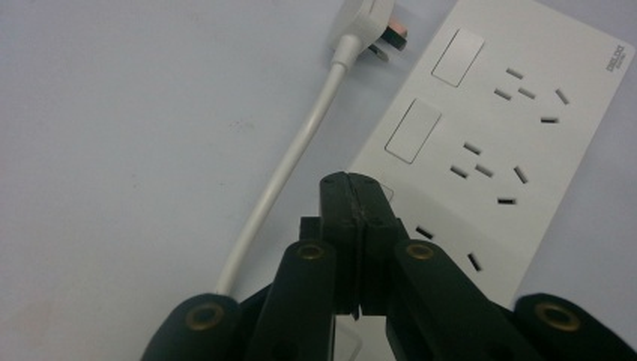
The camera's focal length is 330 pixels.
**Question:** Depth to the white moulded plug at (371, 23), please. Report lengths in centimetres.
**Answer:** roughly 15.2 cm

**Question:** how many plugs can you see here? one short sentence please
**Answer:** there's just one plug, near the top.

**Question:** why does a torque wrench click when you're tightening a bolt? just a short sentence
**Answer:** the click tells you the bolt has reached the torque you set.

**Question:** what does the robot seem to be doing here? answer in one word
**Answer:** grasping

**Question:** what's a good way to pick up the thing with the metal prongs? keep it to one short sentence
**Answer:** grip it by its white plastic body rather than pulling on the cord or squeezing the prongs.

